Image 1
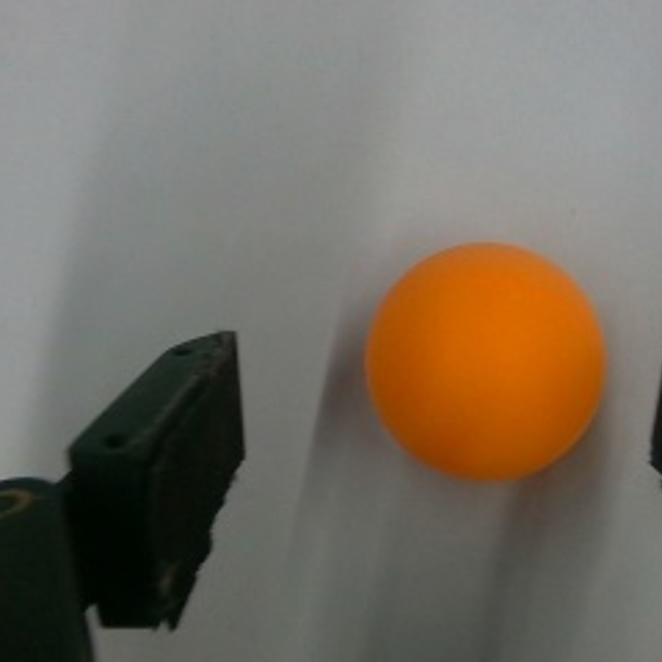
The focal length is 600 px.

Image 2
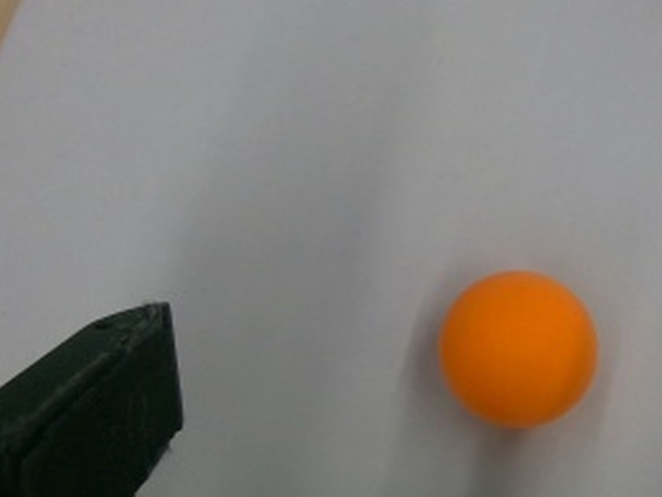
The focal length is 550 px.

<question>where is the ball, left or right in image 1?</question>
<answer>Right</answer>
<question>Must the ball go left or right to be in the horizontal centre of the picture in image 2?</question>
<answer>Left</answer>
